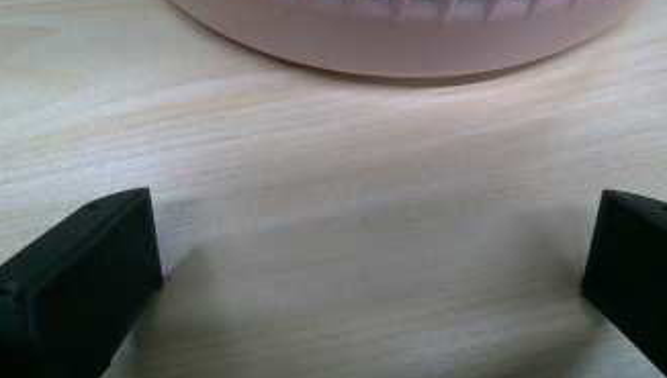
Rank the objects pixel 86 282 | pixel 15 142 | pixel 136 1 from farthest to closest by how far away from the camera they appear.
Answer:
1. pixel 136 1
2. pixel 15 142
3. pixel 86 282

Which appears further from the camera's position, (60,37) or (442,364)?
(60,37)

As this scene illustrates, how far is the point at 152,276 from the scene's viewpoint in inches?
3.36

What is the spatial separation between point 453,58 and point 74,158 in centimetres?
10.5

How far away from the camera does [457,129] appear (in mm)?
122

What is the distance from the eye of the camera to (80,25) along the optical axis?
0.14m

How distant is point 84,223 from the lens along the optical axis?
0.237ft

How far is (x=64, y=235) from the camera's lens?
6.9 centimetres

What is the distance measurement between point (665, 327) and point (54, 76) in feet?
0.52

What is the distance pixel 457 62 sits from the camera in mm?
119

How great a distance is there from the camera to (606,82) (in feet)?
0.42

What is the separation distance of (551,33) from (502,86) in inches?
0.72

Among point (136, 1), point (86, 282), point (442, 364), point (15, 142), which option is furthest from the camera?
point (136, 1)

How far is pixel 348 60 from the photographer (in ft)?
0.40

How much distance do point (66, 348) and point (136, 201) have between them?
0.03m

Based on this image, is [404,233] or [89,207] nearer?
[89,207]

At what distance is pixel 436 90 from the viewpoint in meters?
0.13

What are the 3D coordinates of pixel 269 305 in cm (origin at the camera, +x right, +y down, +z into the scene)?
(-1.5, 2.7, 10.2)

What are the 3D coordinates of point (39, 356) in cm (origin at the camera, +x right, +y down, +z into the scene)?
(-3.8, 2.2, 5.7)

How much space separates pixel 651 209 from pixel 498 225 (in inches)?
1.50

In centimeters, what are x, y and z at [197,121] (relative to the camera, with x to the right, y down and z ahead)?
(-3.8, -1.9, 12.3)

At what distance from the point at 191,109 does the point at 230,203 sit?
0.104 feet

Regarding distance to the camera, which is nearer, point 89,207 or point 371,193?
point 89,207
